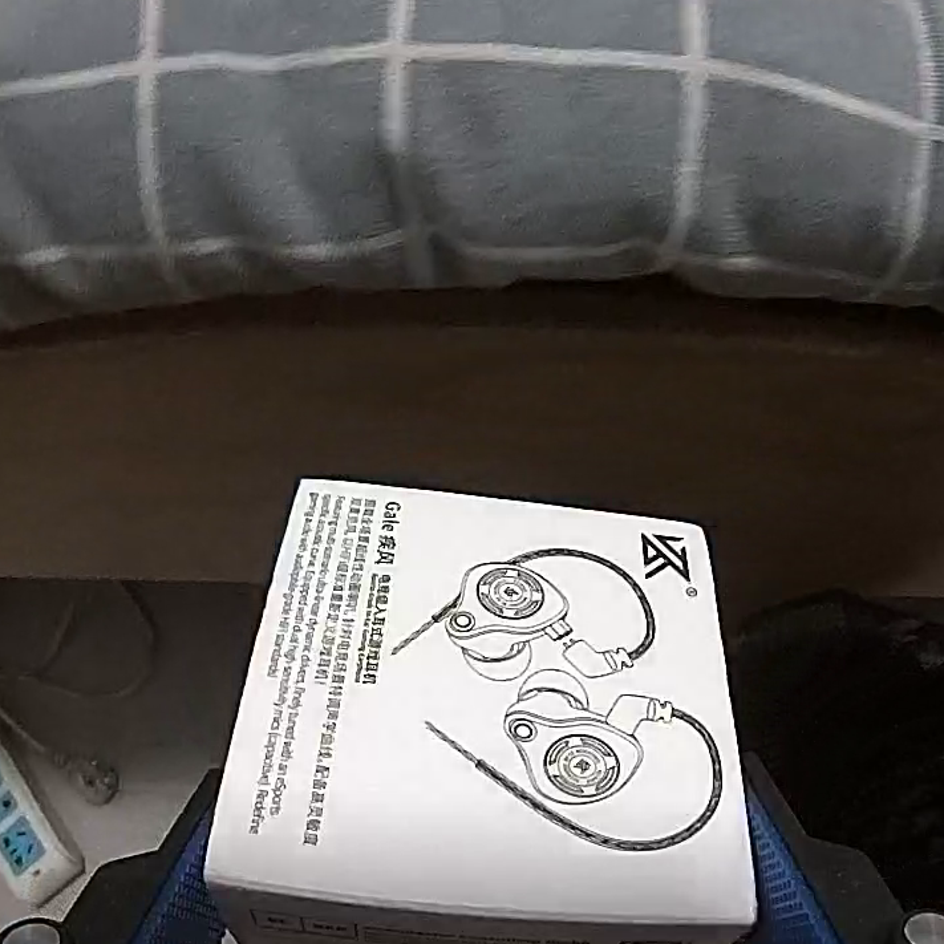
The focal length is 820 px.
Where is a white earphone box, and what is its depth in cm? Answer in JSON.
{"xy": [485, 707], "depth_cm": 10.8}
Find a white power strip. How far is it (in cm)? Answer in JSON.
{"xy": [5, 803], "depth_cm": 52.2}
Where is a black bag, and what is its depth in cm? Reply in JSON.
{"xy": [908, 865], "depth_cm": 37.7}
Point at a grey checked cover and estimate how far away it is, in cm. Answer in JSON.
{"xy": [430, 106], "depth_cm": 11.8}
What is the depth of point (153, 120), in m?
0.121
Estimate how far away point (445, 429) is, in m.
0.231
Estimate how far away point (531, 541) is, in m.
0.127
